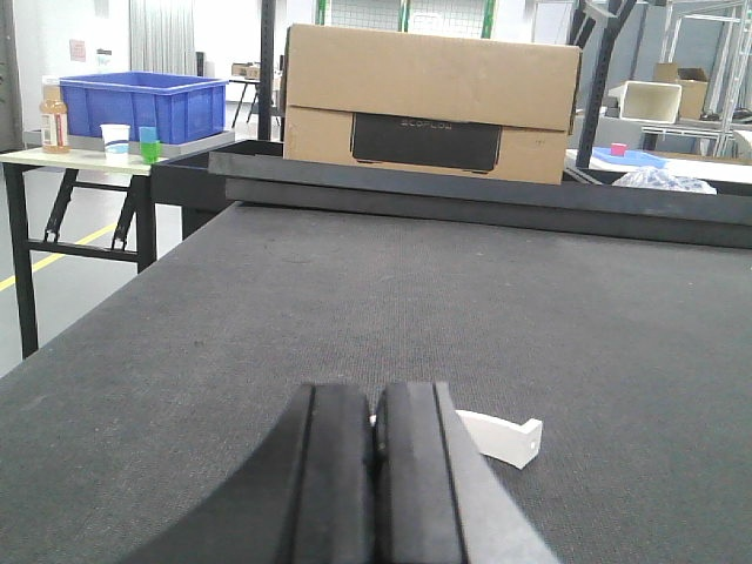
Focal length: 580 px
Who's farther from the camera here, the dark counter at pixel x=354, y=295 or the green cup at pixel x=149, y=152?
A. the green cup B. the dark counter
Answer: A
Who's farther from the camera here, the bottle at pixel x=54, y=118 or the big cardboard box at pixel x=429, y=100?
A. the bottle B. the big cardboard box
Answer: A
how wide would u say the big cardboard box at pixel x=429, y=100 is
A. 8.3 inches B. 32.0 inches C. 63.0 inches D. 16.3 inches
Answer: A
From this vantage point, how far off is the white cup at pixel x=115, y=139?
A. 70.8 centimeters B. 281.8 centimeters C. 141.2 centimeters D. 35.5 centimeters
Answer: C
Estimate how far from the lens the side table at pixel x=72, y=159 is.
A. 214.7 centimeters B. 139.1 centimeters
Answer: B
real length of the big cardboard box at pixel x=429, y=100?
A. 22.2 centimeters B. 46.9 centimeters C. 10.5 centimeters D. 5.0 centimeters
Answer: B
